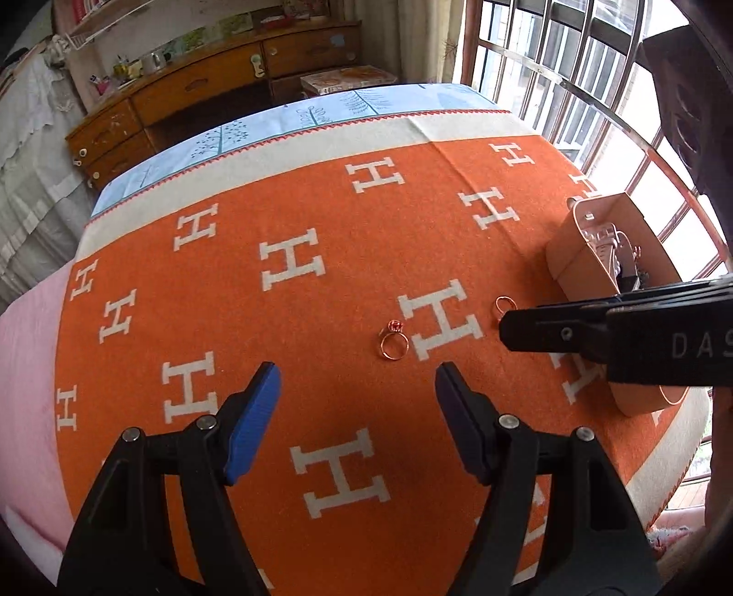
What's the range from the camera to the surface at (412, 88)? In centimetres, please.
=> The depth is 37.3 centimetres.
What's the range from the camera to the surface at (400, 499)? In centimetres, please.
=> The depth is 12.1 centimetres.
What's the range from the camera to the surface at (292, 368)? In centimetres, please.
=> The depth is 16.2 centimetres.
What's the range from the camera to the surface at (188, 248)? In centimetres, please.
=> The depth is 21.5 centimetres.
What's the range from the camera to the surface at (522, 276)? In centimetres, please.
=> The depth is 18.7 centimetres.
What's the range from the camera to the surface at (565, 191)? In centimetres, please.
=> The depth is 23.8 centimetres.
